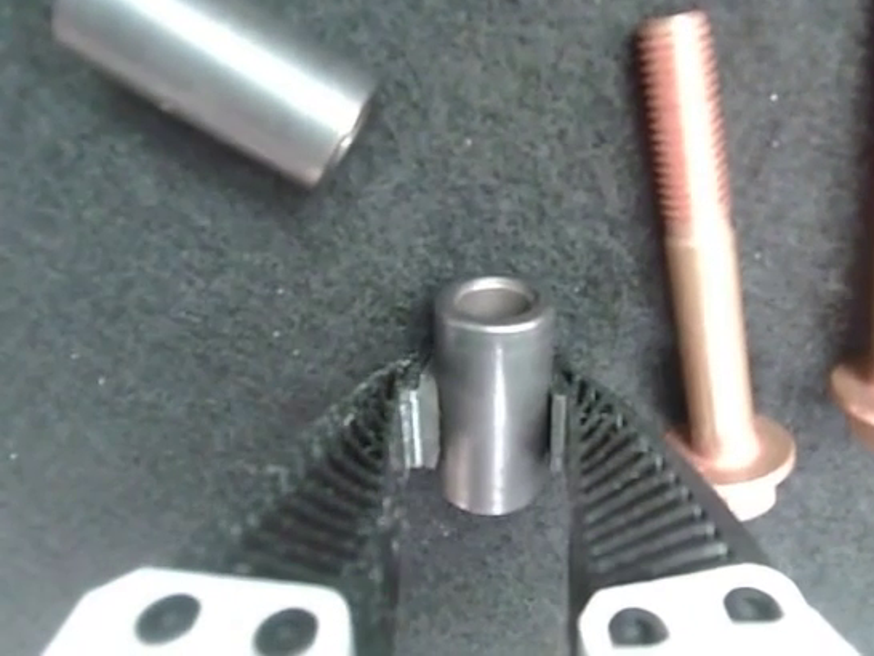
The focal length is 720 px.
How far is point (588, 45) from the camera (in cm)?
10.9
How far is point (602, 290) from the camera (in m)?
0.125
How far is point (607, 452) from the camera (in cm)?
10.5
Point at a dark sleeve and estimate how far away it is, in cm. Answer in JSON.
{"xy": [493, 370], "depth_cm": 11.1}
